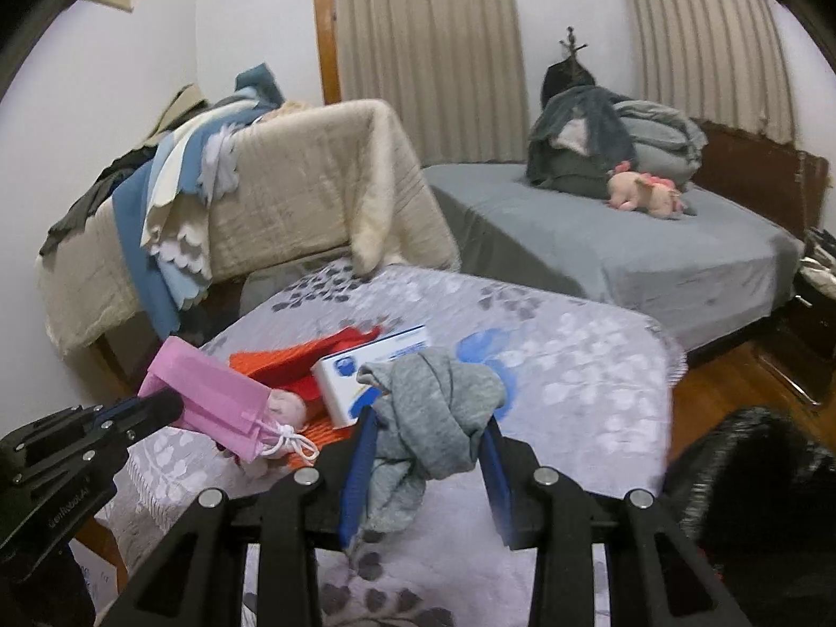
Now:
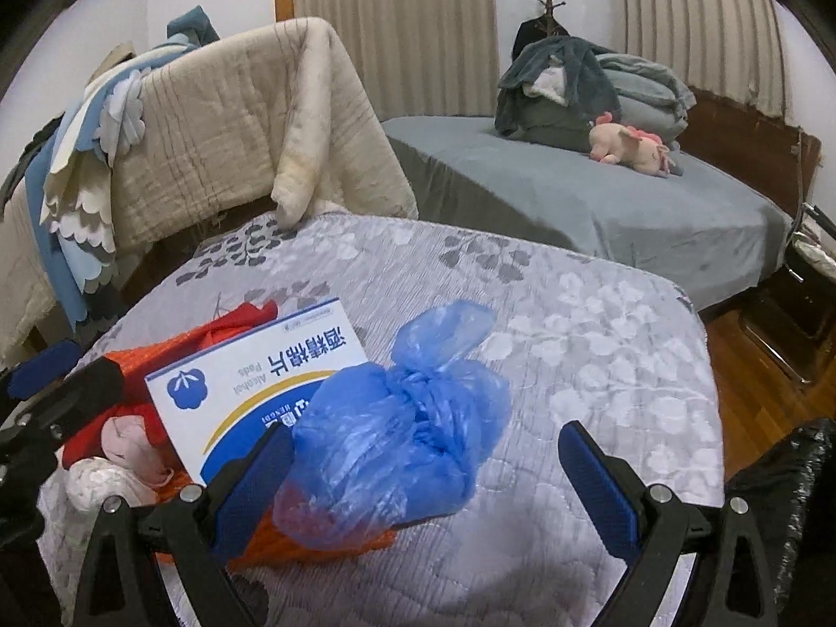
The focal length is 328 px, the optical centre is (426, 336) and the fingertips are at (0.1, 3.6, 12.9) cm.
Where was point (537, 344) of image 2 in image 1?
[538, 357]
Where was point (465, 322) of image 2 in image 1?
[495, 340]
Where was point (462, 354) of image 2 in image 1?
[491, 356]
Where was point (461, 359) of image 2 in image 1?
[490, 358]
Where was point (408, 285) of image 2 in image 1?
[458, 320]
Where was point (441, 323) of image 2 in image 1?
[480, 341]
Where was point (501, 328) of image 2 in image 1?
[516, 348]
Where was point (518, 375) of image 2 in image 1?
[522, 375]
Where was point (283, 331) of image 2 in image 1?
[395, 342]
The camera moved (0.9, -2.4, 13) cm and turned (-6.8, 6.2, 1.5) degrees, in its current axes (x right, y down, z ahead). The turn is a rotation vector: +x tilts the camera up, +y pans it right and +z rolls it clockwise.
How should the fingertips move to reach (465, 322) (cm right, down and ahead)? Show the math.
In image 1: (495, 340)
Lens distortion: small
Without the rotation = (495, 340) rotated by (6.8, -6.2, -1.5) degrees = (458, 300)
Disparity in y = 300 − 322 = -22 px
Pixels from centre = 300 − 336 = -36 px
Depth = (focal length × move down − pixels from centre × move ahead) / disparity = (328 × (-2.4) − (-36) × 13) / (-22) = (-787.2 − (-468)) / (-22) = -319.2 / (-22) = 14.5 cm
Right of the camera = (x − centre x) × depth / focal length = (465 − 426) × 14.5 / 328 = 1.7 cm
Down from the camera = (y − centre y) × depth / focal length = (322 − 336) × 14.5 / 328 = -0.6 cm
Offset = (right, down, depth) − fingertips = (1.7, -0.6, 14.5) − (0.1, 3.6, 12.9) = (1.6, -4.2, 1.6) cm
Between the fingers? no
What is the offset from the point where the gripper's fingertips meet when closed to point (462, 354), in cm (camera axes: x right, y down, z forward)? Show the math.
In image 1: (491, 356)
Lens distortion: small
Without the rotation = (491, 356) rotated by (6.8, -6.2, -1.5) degrees = (455, 316)
Disparity in y = 316 − 354 = -38 px
Pixels from centre = 316 − 336 = -20 px
Depth = (focal length × move down − pixels from centre × move ahead) / disparity = (328 × (-2.4) − (-20) × 13) / (-38) = (-787.2 − (-260)) / (-38) = -527.2 / (-38) = 13.9 cm
Right of the camera = (x − centre x) × depth / focal length = (462 − 426) × 13.9 / 328 = 1.5 cm
Down from the camera = (y − centre y) × depth / focal length = (354 − 336) × 13.9 / 328 = 0.8 cm
Offset = (right, down, depth) − fingertips = (1.5, 0.8, 13.9) − (0.1, 3.6, 12.9) = (1.4, -2.8, 1.0) cm
Between the fingers? no
